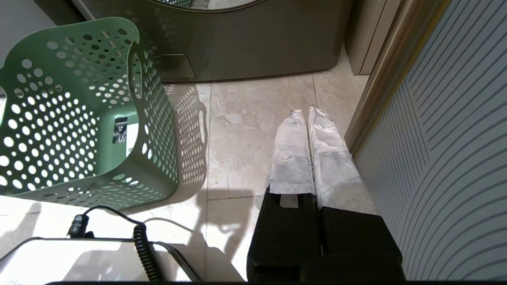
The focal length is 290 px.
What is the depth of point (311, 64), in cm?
88.8
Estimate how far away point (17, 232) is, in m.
0.72
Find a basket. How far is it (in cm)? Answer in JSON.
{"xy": [66, 116], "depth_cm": 71.3}
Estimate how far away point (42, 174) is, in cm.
60.0
